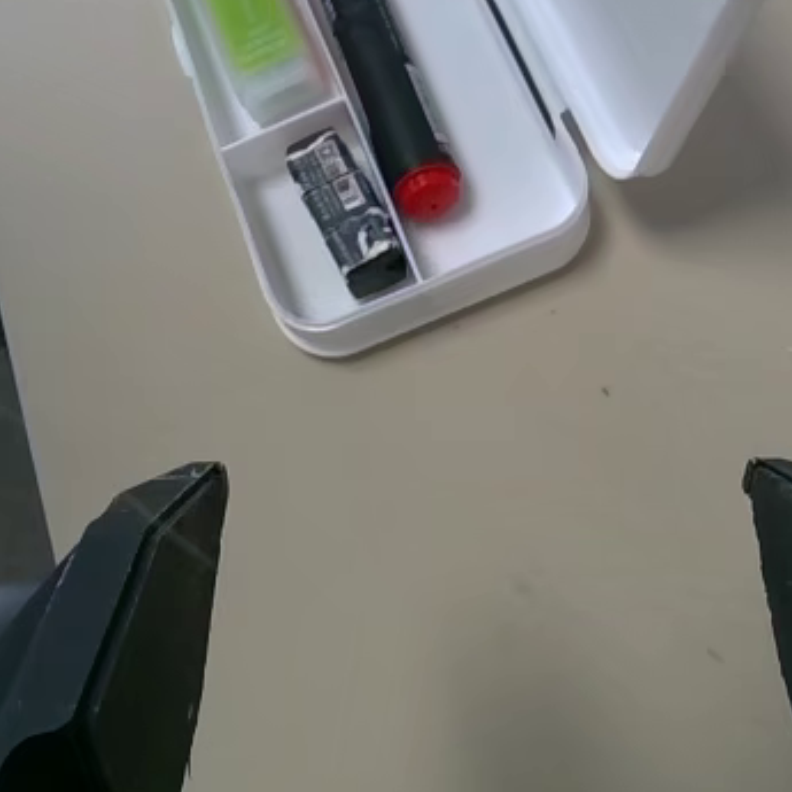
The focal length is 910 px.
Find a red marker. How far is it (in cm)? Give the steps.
Position in the image: (423, 177)
Opposite edges: (347, 62), (400, 40)
Size in the image = √((400 − 347)² + (62 − 40)²) = 57 px
Physical size ≈ 1.5 cm
Distance from the camera = focal length × physical size / size in the image = 910 × 1.5 / 57 = 23.9 cm
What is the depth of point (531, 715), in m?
0.203
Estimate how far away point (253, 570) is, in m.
0.224
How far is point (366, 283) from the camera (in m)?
0.231
